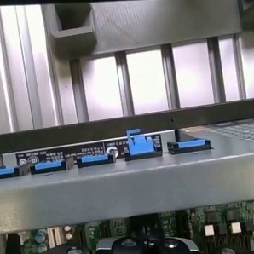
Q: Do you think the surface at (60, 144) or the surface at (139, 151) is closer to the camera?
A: the surface at (139, 151)
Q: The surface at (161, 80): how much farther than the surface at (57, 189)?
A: 170mm
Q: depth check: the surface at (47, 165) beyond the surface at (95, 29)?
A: nope
